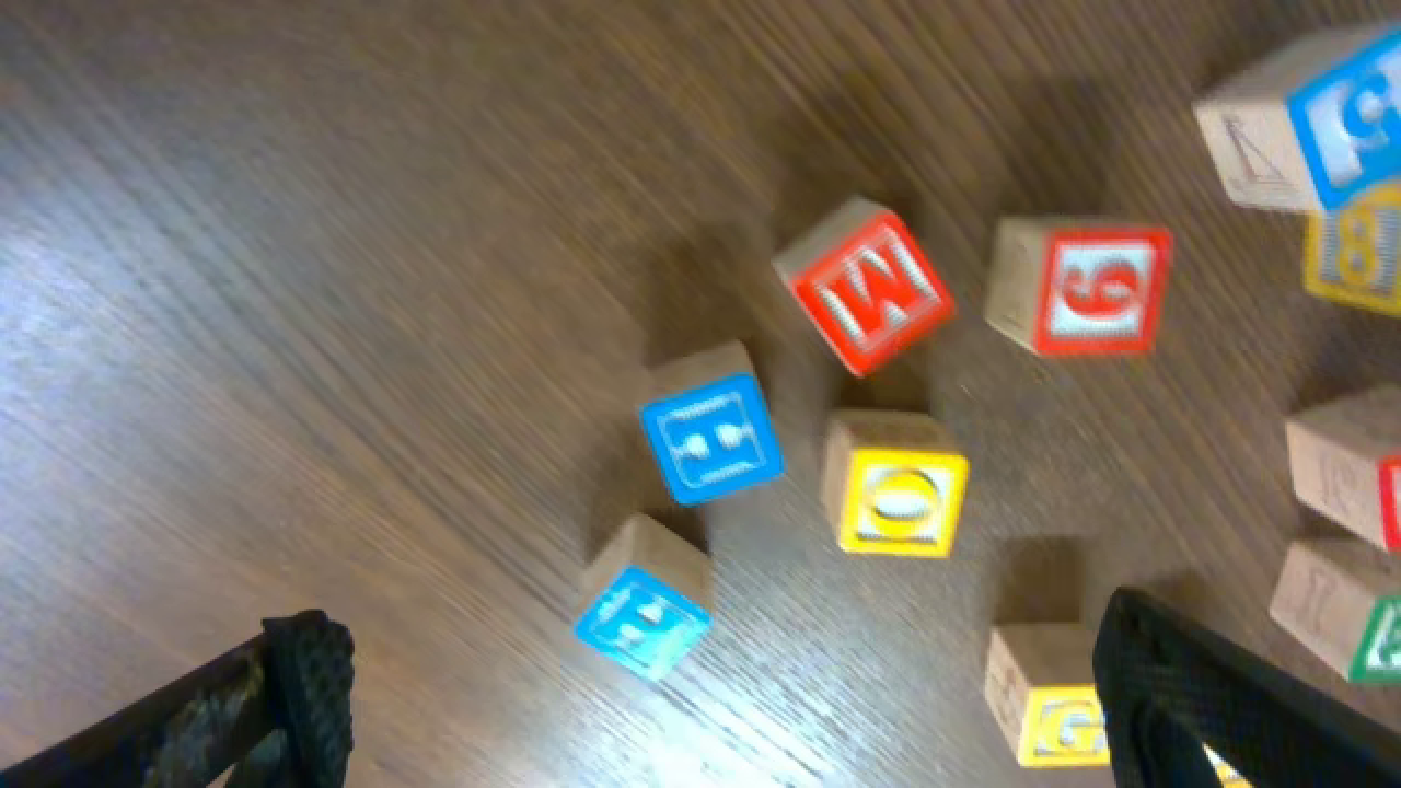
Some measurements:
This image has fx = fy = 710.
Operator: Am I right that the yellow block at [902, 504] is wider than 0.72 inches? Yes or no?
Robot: Yes.
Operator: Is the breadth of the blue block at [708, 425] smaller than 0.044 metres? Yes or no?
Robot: Yes.
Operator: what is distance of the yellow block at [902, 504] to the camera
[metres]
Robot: About 0.189 metres.
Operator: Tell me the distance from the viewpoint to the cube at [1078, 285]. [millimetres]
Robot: About 169 millimetres.
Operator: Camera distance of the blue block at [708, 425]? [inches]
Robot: About 7.1 inches.
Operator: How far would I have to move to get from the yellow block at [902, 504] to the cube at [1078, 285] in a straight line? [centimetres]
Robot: About 6.9 centimetres.
